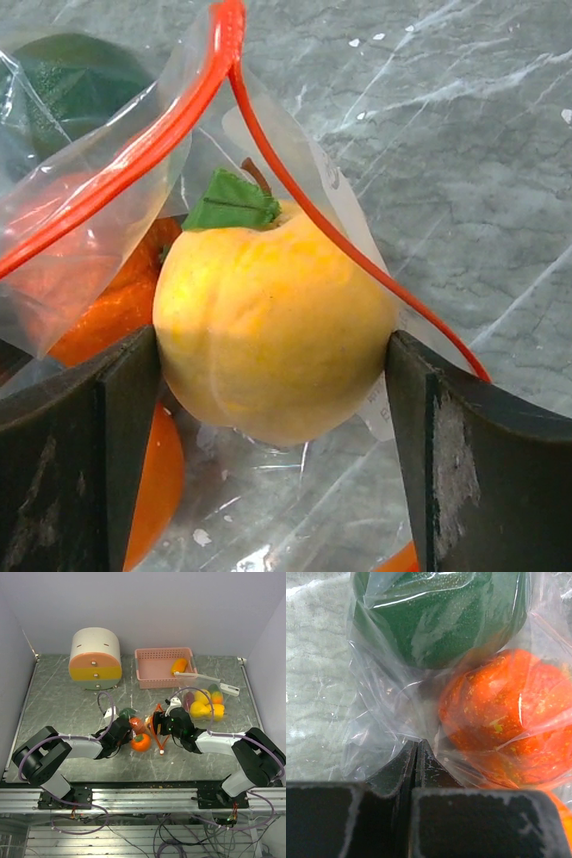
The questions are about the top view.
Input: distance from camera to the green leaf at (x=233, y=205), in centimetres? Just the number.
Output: 13.0
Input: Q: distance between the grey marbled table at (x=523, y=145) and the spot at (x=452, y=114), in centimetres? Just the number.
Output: 3.1
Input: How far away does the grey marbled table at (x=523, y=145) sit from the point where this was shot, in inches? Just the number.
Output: 7.0
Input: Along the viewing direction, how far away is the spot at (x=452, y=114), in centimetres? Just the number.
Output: 18.8
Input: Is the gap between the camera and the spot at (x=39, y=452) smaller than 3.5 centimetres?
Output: no
